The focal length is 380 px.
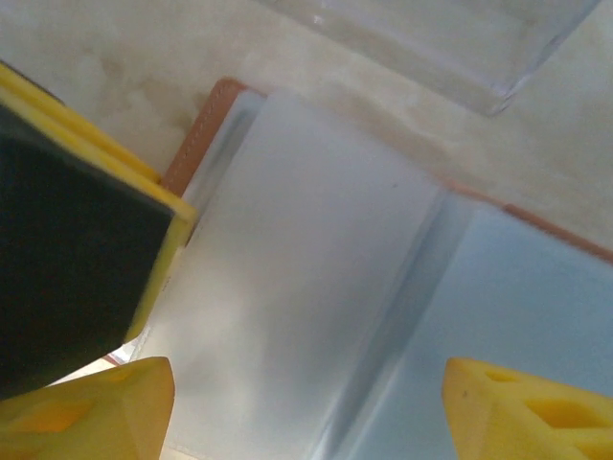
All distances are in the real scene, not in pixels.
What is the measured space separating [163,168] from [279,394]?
0.085 m

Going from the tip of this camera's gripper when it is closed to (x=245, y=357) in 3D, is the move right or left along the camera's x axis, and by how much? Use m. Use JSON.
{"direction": "left", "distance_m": 0.019}

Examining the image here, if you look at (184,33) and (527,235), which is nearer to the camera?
(527,235)

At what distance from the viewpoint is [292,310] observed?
0.115 meters

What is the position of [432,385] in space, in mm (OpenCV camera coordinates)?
(38, 46, 112)

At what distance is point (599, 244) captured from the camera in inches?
5.15

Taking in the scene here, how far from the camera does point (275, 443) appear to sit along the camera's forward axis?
0.116m

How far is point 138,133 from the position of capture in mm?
133

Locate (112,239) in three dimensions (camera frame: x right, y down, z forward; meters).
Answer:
(-0.035, 0.001, 0.067)

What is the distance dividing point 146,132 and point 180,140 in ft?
0.042

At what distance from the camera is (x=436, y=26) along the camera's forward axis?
0.439 ft

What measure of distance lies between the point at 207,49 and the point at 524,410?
0.140 metres

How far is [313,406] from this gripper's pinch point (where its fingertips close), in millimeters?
27

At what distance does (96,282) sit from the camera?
0.070m

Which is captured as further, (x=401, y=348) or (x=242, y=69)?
(x=242, y=69)

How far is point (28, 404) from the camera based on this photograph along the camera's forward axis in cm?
6.7

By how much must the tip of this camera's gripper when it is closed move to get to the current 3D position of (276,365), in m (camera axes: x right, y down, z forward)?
(-0.010, 0.005, 0.022)

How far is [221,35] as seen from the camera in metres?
0.135

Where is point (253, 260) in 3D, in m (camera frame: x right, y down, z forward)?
(-0.016, 0.008, 0.114)

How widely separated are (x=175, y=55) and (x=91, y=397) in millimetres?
115

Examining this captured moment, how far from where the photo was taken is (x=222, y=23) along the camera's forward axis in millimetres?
135

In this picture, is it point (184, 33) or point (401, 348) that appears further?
point (184, 33)

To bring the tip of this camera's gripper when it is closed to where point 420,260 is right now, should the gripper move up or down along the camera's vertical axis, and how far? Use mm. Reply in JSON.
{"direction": "up", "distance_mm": 27}

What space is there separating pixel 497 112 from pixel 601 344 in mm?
82

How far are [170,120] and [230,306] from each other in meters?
0.069
